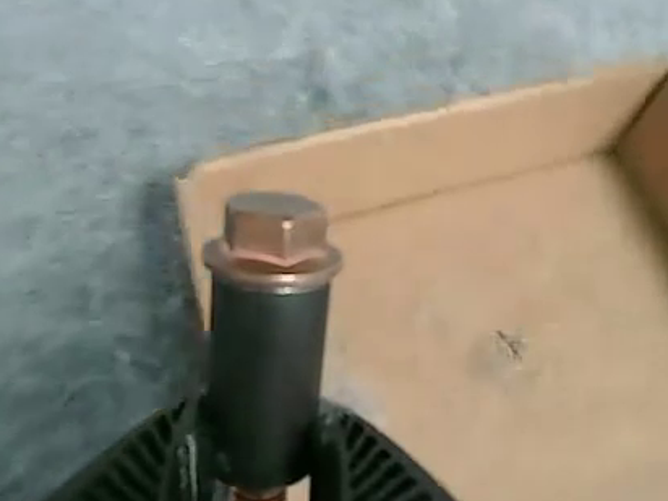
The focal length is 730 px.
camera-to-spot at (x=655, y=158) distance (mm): 234
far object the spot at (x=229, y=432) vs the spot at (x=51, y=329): spot at (x=51, y=329)
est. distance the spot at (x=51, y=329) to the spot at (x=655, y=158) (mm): 192
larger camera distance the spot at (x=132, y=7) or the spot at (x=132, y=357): spot at (x=132, y=7)
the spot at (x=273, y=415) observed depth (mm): 115
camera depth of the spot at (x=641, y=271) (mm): 229
